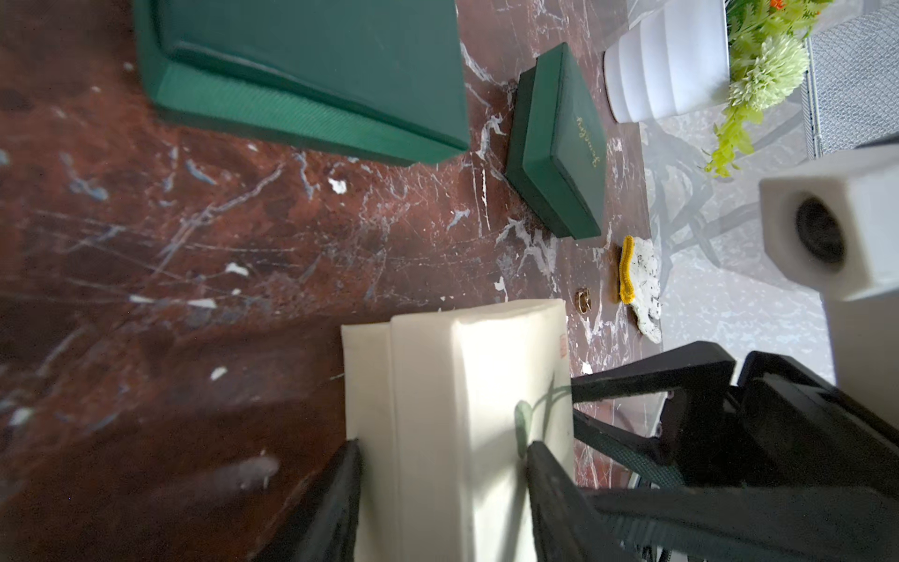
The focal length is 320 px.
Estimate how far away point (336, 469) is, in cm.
8.0
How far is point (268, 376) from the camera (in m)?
0.090
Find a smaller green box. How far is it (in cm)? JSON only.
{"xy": [557, 143], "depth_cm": 17.3}
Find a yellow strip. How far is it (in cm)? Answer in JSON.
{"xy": [629, 295], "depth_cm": 37.7}
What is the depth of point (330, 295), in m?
0.106
